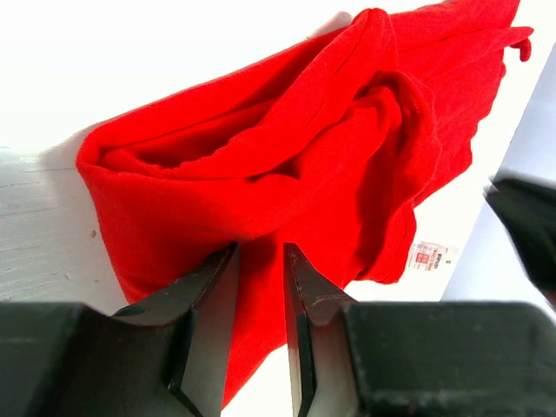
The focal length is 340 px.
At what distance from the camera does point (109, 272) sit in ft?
0.454

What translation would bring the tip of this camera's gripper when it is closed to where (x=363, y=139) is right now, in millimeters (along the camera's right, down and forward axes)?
(50, -52, 17)

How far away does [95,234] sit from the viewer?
128 mm

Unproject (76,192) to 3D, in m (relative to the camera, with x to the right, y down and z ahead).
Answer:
(-0.067, -0.007, 0.117)

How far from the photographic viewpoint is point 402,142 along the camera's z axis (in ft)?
0.616

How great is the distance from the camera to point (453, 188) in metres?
0.442

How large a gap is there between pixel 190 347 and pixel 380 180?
0.162 metres

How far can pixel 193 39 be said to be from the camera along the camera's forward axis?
12.3 cm

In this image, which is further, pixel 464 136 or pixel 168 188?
pixel 464 136

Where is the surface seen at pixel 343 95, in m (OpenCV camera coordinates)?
(0.034, -0.055, 0.162)

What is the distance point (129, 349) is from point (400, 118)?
6.70 inches

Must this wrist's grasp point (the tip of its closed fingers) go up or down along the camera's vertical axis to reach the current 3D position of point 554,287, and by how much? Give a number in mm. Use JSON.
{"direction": "down", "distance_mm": 31}

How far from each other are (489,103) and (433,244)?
210 mm

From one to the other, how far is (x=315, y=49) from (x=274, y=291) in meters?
0.117

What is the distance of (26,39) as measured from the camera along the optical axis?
9.2 cm

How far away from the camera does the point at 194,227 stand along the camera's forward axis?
0.385 ft

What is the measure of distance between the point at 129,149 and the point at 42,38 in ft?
0.123

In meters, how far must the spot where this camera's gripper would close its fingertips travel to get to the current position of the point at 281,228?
0.021

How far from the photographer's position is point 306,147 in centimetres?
14.8

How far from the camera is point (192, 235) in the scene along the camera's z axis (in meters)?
0.120

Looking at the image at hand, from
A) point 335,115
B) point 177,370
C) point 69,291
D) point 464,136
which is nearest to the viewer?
point 177,370

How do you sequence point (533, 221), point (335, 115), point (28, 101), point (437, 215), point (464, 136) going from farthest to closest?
point (437, 215)
point (464, 136)
point (533, 221)
point (335, 115)
point (28, 101)

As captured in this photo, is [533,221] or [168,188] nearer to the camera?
[168,188]

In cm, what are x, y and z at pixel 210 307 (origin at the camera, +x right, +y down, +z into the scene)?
(-1.7, 2.7, 9.8)

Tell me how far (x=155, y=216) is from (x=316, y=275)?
0.054 metres

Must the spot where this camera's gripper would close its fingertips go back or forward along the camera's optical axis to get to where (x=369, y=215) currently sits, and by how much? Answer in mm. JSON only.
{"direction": "forward", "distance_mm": 76}

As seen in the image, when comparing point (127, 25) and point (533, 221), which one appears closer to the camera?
point (127, 25)
